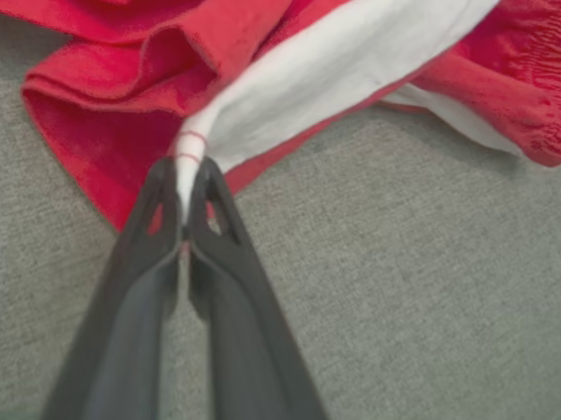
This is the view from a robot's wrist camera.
Prompt: depth of pixel 386,348
Round it. Tell me briefly.
Response: About 7 in.

Prompt: Along the viewing direction, how far away is pixel 87,188? Round it. Tell me briefly.
Response: Depth: 5 in.

Prompt: What's the depth to pixel 333,322? Round it. Tell me briefly.
Response: It's 6 in away.

Prompt: How far does pixel 15,103 lie from the point of view of this shot? Round it. Tell me briefly.
Response: Close to 5 in.

Prompt: Depth to pixel 300,212, please. Round it. Tell me briefly.
Response: I'd estimate 6 in.

Prompt: What is the true 3D distance from pixel 15,103 to pixel 383,21? Round it. Tell me briefly.
Response: Around 4 in, point to point.

Prompt: What's the distance from my viewpoint to pixel 383,21? Round it. Tell me briefly.
Response: Roughly 5 in from the viewpoint.

Prompt: What is the distance between the camera and pixel 321,237? Round it. Tell me briefly.
Response: Somewhere near 6 in.

